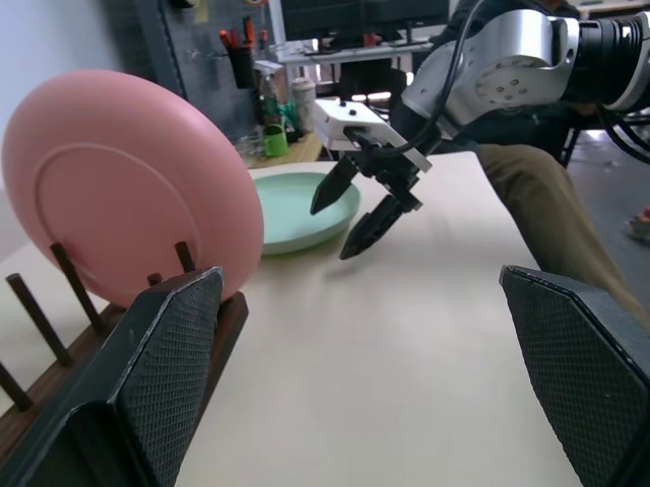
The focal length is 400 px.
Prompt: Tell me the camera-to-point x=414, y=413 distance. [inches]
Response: around 9.8 inches

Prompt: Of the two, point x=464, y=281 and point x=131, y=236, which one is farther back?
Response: point x=464, y=281

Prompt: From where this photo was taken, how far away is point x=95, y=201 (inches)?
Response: around 10.2 inches

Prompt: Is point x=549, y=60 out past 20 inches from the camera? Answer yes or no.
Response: no

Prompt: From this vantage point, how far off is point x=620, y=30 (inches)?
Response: around 11.3 inches

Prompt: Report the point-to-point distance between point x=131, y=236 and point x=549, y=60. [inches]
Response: around 12.6 inches

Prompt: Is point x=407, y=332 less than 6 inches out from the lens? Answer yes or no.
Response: no

